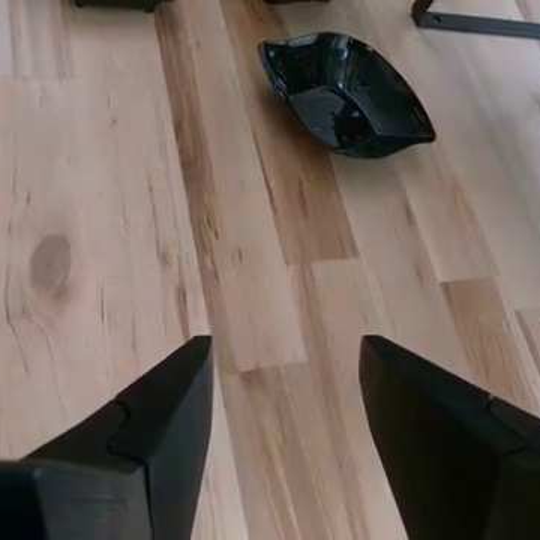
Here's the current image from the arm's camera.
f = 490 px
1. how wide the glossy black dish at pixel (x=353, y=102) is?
8.7 cm, roughly.
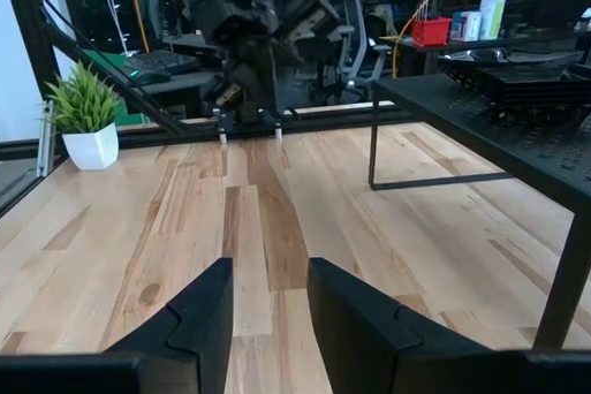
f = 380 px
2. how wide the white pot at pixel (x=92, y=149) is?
8.1 cm, roughly.
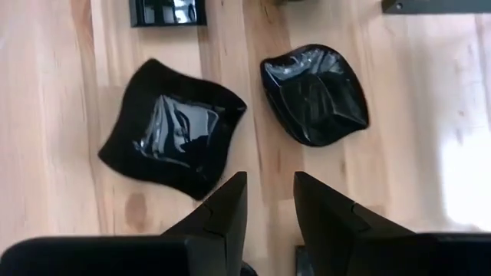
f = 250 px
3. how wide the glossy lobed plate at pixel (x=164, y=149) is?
8.3 cm, roughly.
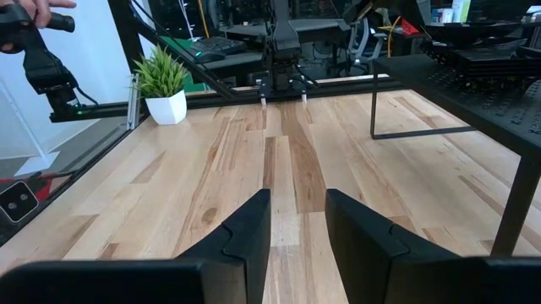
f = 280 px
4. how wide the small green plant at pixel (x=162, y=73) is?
10.1 cm, roughly.
